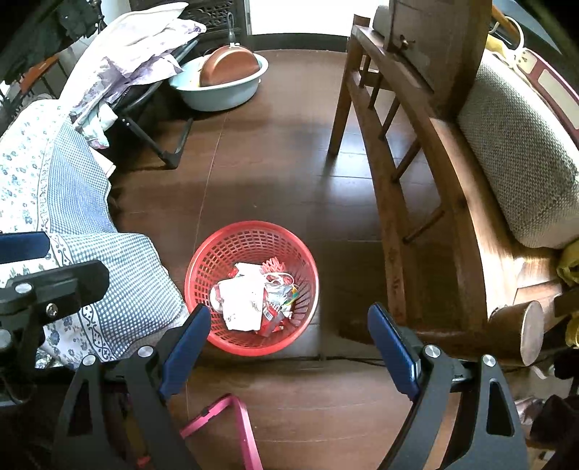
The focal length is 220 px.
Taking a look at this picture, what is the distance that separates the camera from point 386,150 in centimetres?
24.3

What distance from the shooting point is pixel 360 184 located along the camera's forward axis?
1.947ft

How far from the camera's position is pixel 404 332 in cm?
8.1

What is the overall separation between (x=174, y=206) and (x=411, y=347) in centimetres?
64.7

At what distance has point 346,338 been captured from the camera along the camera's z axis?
17.87 inches

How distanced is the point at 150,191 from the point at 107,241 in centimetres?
43.2

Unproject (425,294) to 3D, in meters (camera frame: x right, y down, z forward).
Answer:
(0.130, 0.046, 0.184)

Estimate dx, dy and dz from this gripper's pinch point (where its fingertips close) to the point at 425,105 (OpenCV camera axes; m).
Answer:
(0.110, -0.154, 0.003)

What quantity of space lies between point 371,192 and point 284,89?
1.965ft

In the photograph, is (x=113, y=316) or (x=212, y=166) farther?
(x=212, y=166)

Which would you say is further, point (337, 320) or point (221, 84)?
point (221, 84)

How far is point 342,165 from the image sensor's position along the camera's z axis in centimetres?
61.7

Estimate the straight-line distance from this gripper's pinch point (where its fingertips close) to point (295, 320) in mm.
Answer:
226

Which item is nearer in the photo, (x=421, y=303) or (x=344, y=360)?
(x=421, y=303)

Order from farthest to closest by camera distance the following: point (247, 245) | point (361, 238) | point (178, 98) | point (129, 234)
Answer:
point (178, 98), point (361, 238), point (247, 245), point (129, 234)

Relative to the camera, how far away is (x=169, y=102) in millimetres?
779

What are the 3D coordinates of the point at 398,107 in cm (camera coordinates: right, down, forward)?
(13.0, -16.8, 20.7)

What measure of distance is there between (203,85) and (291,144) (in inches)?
15.72

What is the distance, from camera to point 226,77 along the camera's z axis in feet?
1.917

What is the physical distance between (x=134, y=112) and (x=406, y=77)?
0.615m

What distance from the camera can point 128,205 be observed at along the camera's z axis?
0.578m

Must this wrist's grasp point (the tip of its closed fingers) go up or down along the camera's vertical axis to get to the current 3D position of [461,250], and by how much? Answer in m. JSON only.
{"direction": "up", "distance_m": 0.034}

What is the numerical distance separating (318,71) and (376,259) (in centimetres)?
95.2

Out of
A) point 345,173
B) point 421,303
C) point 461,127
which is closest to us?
point 461,127

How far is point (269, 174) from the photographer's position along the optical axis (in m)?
0.604

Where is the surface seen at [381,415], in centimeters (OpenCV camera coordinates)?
(21.6, 40.2, 38.3)

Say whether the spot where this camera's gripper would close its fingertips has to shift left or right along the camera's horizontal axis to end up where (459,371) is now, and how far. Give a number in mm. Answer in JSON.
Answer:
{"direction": "right", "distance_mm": 63}
